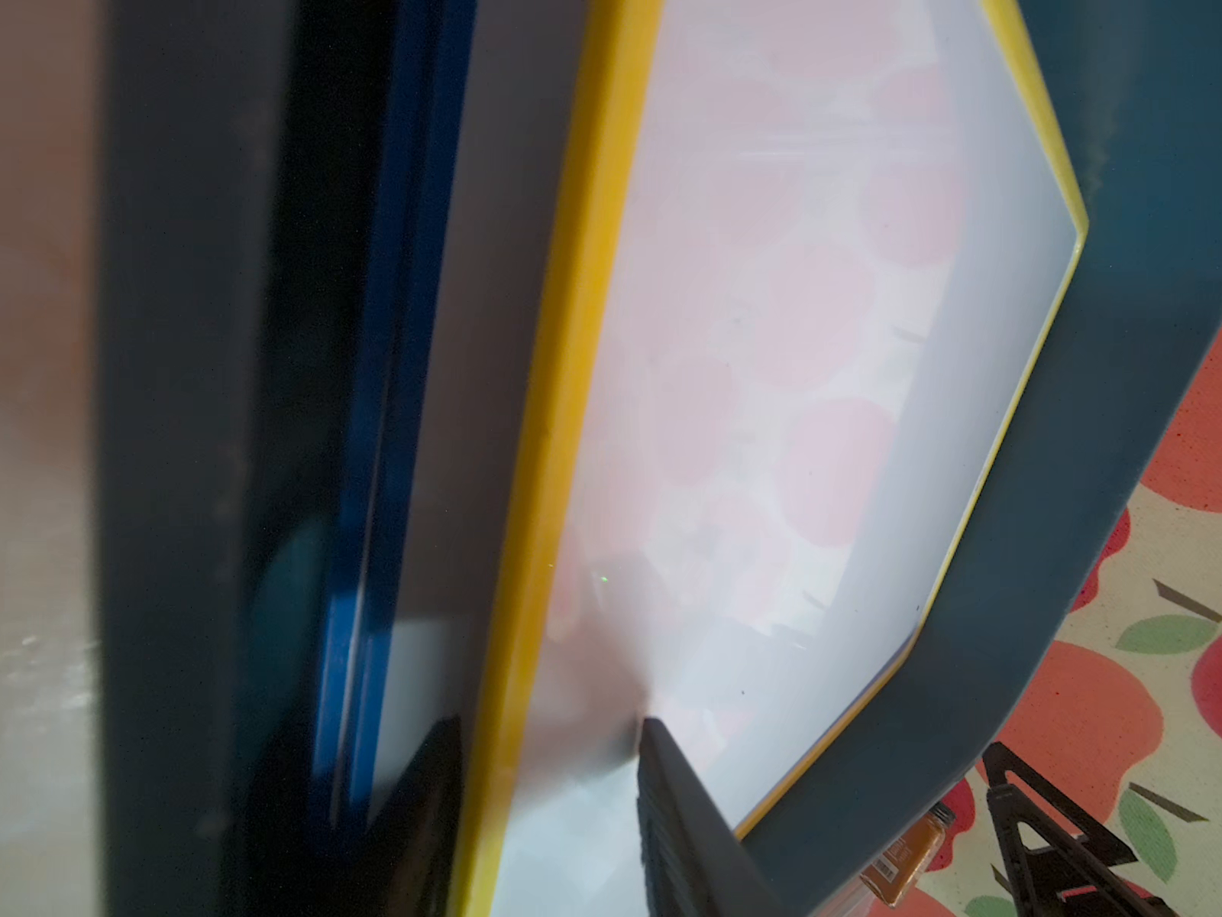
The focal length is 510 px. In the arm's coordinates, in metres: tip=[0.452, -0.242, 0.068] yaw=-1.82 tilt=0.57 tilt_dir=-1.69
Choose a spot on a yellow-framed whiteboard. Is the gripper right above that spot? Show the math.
Yellow-framed whiteboard: at (764, 381)
Where the gripper would land: (537, 717)
Offset right in the picture ≈ 0.040 m
Offset up in the picture ≈ 0.060 m
Picture right, in the arm's axes = (cos(yaw), sin(yaw)) = (cos(-1.82), sin(-1.82)) = (-0.247, -0.969)
Picture up, in the arm's axes = (-sin(yaw), cos(yaw)) = (0.969, -0.247)
Move = offset right × picture right + offset up × picture up = 0.040 × (-0.247, -0.969) + 0.060 × (0.969, -0.247) = (0.048, -0.054) m
Goal = tip + move = (0.452, -0.242) + (0.048, -0.054) = (0.500, -0.296) m
Distance to move = √(0.048² + (-0.054)²) = 0.072 m
Lined up (within 0.02 m)? 0.072 ≥ 0.02, so no
